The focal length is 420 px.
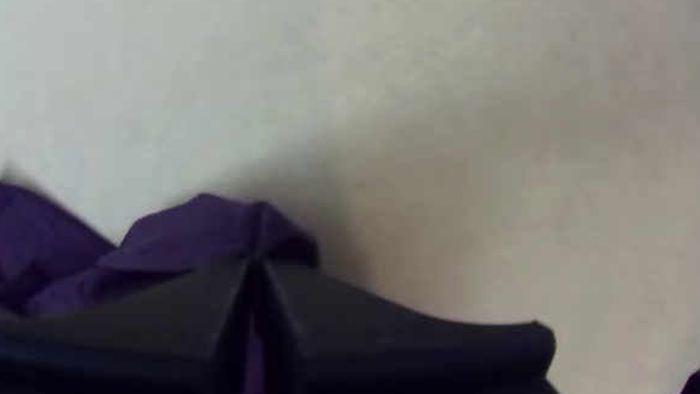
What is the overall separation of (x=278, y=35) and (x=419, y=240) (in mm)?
105

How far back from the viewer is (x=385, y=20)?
6.37 inches

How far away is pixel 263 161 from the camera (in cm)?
17.7

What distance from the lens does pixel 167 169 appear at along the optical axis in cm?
18.6

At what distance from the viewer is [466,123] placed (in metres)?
0.161

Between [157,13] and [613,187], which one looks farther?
[157,13]

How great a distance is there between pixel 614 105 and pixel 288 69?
0.470 feet

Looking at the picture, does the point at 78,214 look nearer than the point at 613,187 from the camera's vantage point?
No

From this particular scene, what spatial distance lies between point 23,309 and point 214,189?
161 millimetres

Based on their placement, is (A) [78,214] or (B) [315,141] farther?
(A) [78,214]

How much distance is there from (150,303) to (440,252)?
0.129m

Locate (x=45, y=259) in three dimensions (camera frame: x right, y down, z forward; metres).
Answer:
(-0.174, 0.042, 0.195)

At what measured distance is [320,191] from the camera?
0.570ft

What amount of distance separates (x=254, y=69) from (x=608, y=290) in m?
0.187

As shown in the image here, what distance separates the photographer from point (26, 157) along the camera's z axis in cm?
20.4

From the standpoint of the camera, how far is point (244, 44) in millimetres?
173

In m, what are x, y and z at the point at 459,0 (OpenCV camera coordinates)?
(0.049, -0.078, 0.156)

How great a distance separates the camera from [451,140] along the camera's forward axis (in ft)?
0.535

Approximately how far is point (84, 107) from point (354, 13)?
0.504ft

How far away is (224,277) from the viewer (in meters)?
0.080

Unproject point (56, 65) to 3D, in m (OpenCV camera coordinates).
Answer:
(-0.171, -0.077, 0.193)
